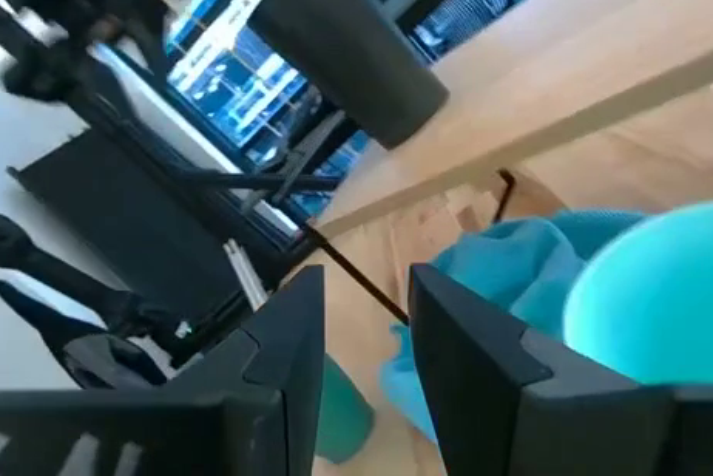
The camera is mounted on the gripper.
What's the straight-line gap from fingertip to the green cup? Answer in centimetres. 31.2 cm
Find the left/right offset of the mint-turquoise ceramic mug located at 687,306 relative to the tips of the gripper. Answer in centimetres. 14.6 cm to the right
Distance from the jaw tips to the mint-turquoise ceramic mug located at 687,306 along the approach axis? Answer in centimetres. 8.8 cm
